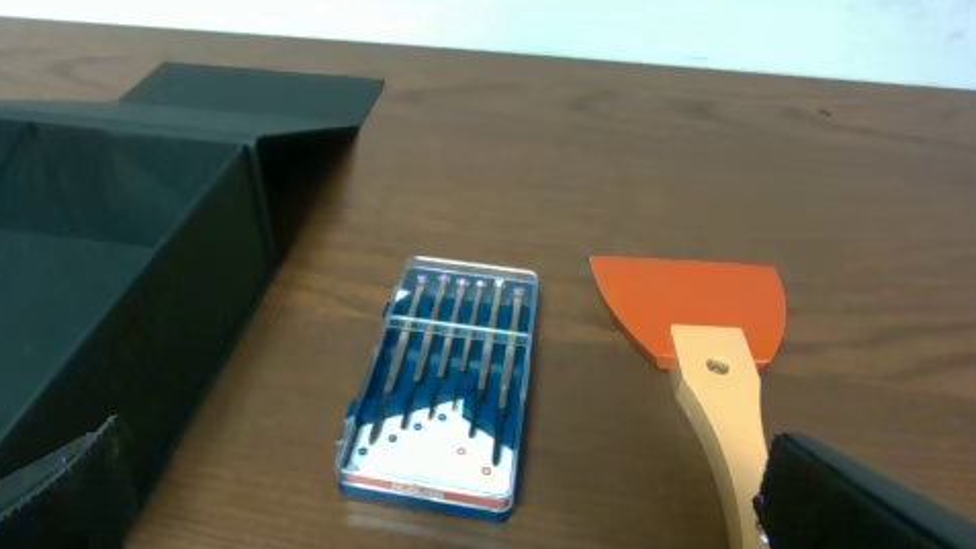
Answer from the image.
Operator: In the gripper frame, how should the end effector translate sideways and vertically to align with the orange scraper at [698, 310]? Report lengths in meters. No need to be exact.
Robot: Move the gripper 0.13 meters to the right and 0.10 meters down.
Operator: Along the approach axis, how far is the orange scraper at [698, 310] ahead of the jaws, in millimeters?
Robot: About 223 millimeters, forward only.
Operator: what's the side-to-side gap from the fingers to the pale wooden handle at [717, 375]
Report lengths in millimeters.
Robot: That's 121 millimeters to the right.
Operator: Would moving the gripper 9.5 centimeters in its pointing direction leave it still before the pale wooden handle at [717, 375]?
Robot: Yes.
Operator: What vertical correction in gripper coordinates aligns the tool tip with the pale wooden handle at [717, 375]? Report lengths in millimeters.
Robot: Go 102 millimeters down.
